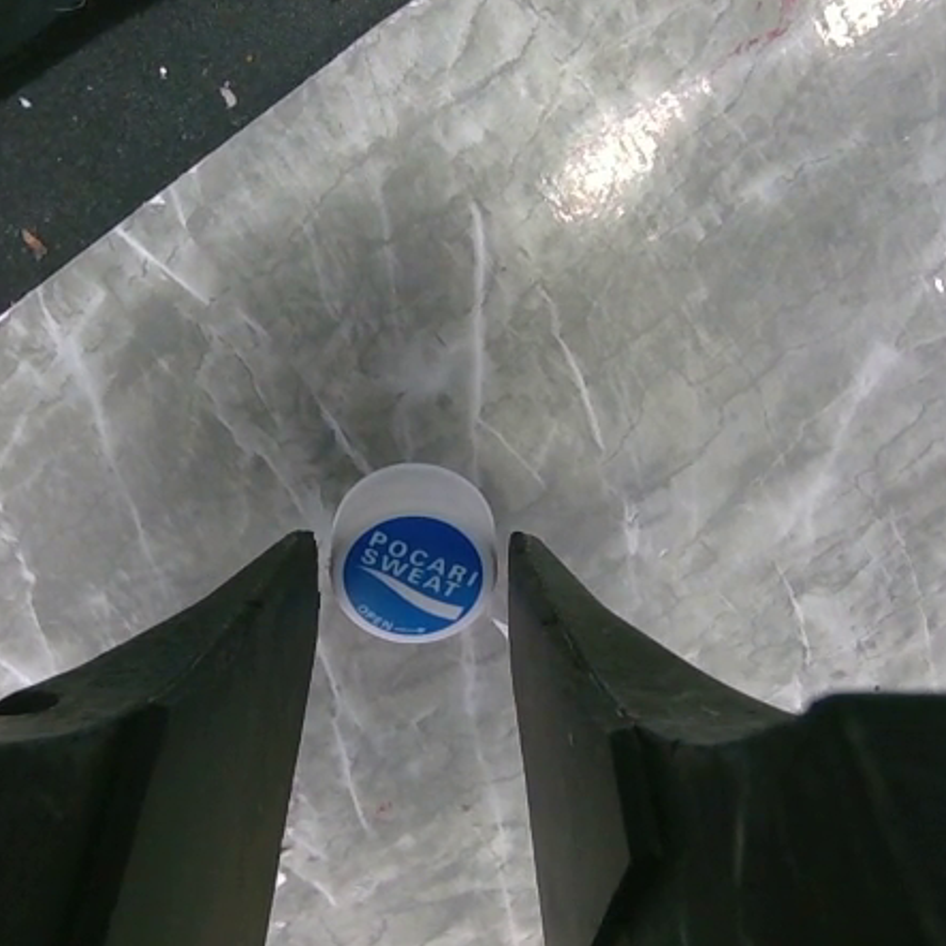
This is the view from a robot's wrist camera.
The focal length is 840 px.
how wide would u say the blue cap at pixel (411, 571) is 2.4 cm
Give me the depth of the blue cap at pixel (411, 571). 14.1 cm
